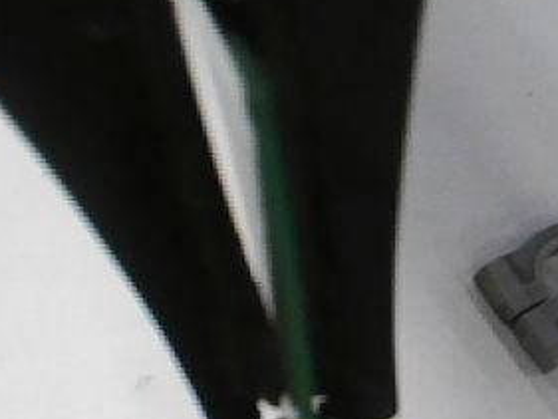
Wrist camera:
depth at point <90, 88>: 7 centimeters
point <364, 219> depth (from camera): 8 centimeters
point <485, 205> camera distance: 31 centimeters
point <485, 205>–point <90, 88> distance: 26 centimeters
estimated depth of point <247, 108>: 7 centimeters
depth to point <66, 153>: 7 centimeters
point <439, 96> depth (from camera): 33 centimeters
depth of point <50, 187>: 30 centimeters
